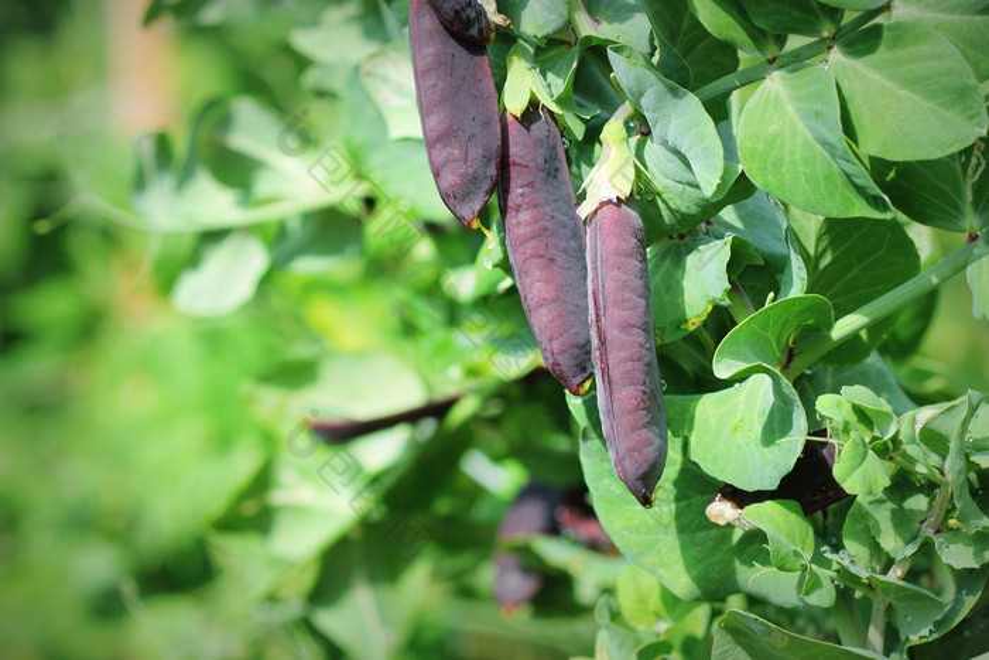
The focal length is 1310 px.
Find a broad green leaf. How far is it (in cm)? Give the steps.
Pixel: (663, 520)
Edges: (568, 397), (731, 592)
Span in the image = sqrt((731 - 568)^2 + (592 - 397)^2) = 254 px
Actual span ≈ 6.6 cm
Depth = focal length * actual span / span in the image = 1310 * 6.6 / 254 = 34.0 cm
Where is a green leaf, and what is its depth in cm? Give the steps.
Pixel: (806, 147)
Edges: (763, 82), (852, 215)
Span in the image = sqrt((852 - 763)^2 + (215 - 82)^2) = 160 px
Actual span ≈ 3.7 cm
Depth = focal length * actual span / span in the image = 1310 * 3.7 / 160 = 30.3 cm
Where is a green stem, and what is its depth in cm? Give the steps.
Pixel: (876, 310)
Edges: (783, 370), (974, 248)
Span in the image = sqrt((974 - 783)^2 + (370 - 248)^2) = 227 px
Actual span ≈ 5.4 cm
Depth = focal length * actual span / span in the image = 1310 * 5.4 / 227 = 31.2 cm
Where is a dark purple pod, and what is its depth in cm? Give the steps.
Pixel: (625, 349)
Edges: (611, 202), (644, 505)
Span in the image = sqrt((644 - 611)^2 + (505 - 202)^2) = 305 px
Actual span ≈ 6.7 cm
Depth = focal length * actual span / span in the image = 1310 * 6.7 / 305 = 28.8 cm
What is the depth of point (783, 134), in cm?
30.7
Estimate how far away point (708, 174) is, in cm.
29.6
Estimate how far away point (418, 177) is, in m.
0.408
